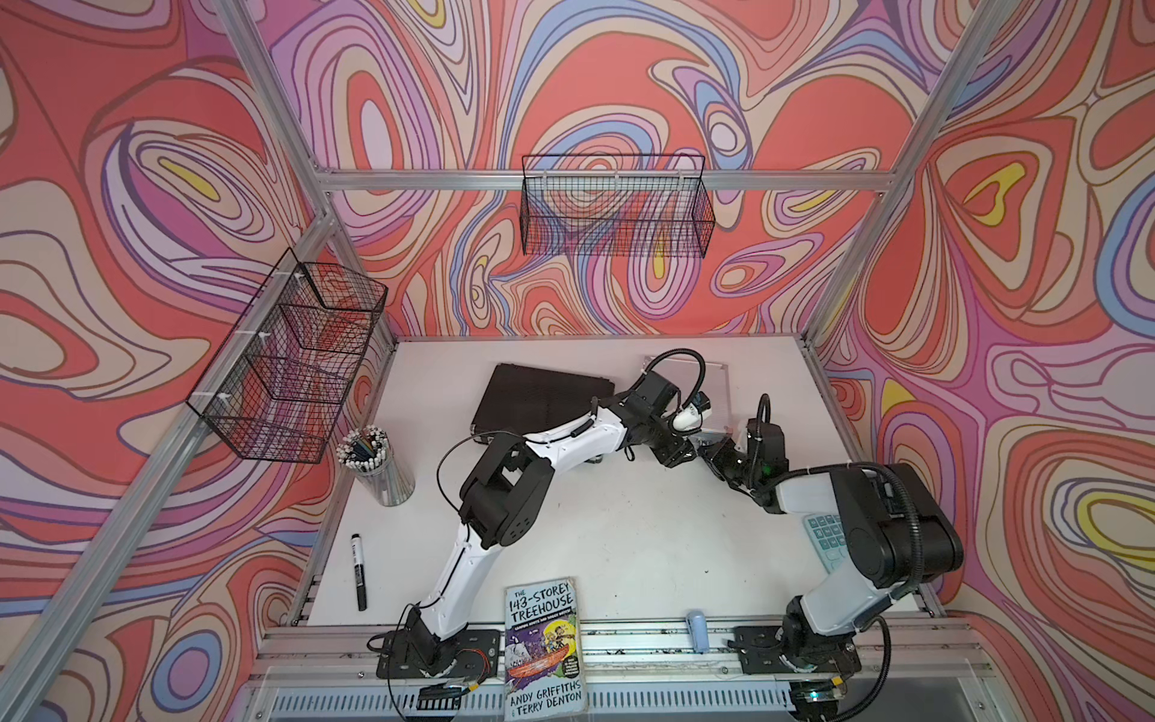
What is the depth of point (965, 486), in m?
0.77
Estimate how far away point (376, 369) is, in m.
1.20
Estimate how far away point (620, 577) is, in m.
0.83
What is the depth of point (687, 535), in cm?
88.1
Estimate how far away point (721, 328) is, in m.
1.25
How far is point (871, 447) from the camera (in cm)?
102.1
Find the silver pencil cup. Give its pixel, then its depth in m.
(373, 460), 0.790 m
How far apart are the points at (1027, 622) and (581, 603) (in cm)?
69.2
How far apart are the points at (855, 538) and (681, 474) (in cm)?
46.2
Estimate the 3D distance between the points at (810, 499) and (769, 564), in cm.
29.2
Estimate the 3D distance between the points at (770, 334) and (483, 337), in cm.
81.9
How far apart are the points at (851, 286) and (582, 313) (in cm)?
67.9
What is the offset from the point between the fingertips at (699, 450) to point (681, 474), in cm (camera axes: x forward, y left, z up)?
-2.1, 4.5, -4.8
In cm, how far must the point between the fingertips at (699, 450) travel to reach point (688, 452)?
16.6
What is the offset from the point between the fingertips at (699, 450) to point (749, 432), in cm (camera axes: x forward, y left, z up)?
-18.9, -3.9, 6.3
